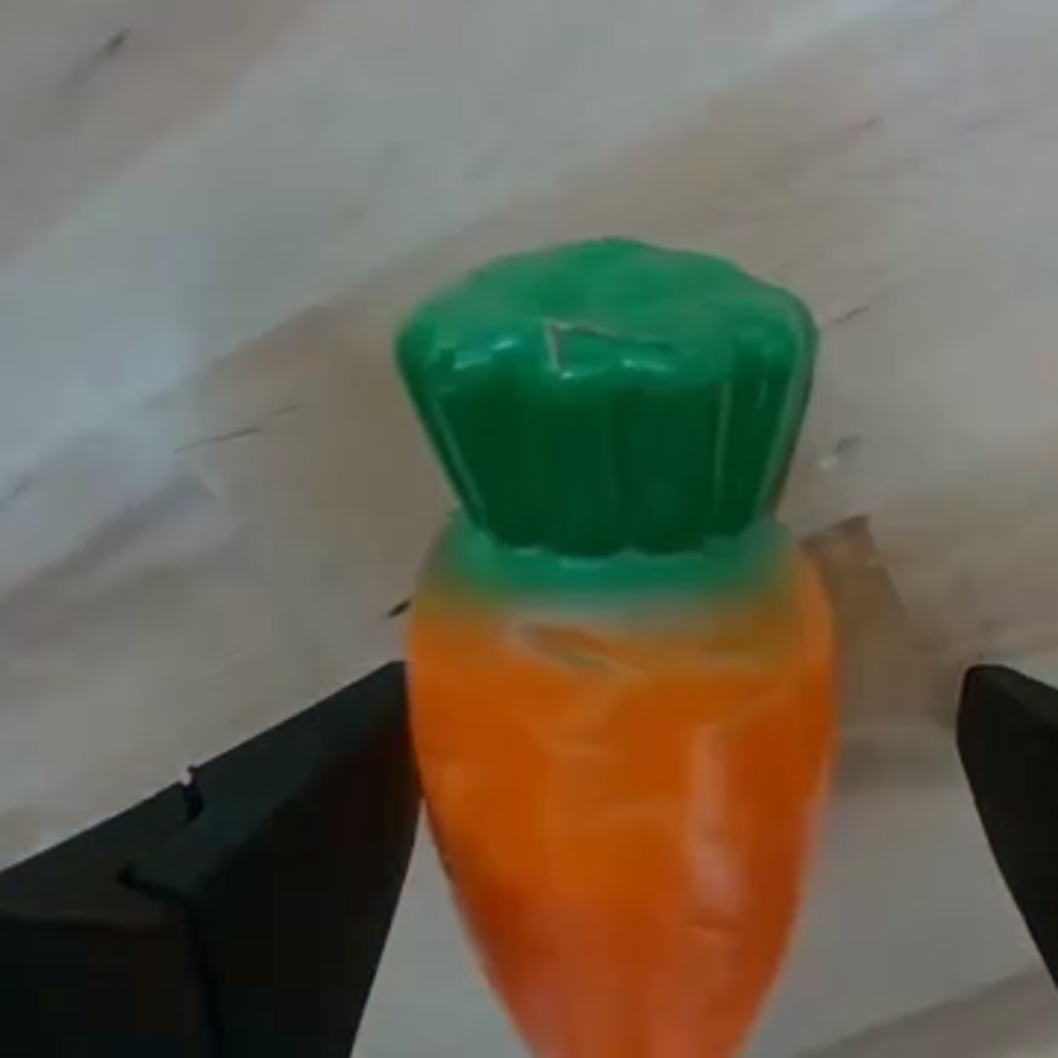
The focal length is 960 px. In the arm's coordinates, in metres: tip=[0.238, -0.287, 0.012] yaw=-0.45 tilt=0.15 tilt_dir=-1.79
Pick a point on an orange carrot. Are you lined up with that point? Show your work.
Orange carrot: at (618, 768)
Spot straight below the gripper: (699, 705)
Error right in the picture ≈ -0.010 m
Error up in the picture ≈ 0.006 m, ignoring height (the point only appears below the landing spot because of the viewpoint)
Picture right, in the arm's axes = (cos(yaw), sin(yaw)) = (cos(-0.45), sin(-0.45)) = (0.900, -0.435)
Picture up, in the arm's axes = (-sin(yaw), cos(yaw)) = (0.435, 0.900)
Move = error right × picture right + error up × picture up = -0.010 × (0.900, -0.435) + 0.006 × (0.435, 0.900) = (-0.006, 0.010) m
Goal = tip + move = (0.238, -0.287) + (-0.006, 0.010) = (0.232, -0.277) m
Length of the move = √((-0.006)² + 0.010²) = 0.012 m
Lined up (within 0.02 m)? 0.012 < 0.02, so yes
